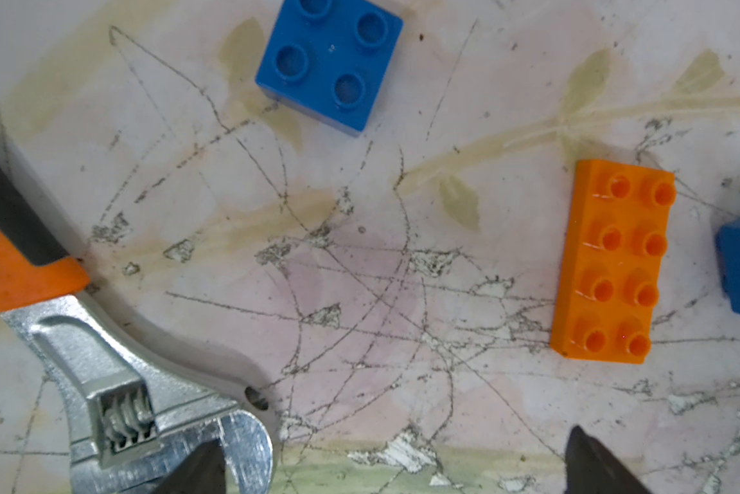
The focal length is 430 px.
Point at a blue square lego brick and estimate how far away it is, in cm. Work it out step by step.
Location: (323, 68)
Edge pixels: (273, 30), (384, 73)
Size in the image = √((384 - 273)² + (73 - 30)²) = 119 px
Physical size ≈ 3.1 cm
Distance = focal length × physical size / size in the image = 430 × 3.1 / 119 = 11.2 cm
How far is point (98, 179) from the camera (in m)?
0.127
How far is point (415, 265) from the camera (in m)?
0.145
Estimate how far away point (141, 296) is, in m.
0.132
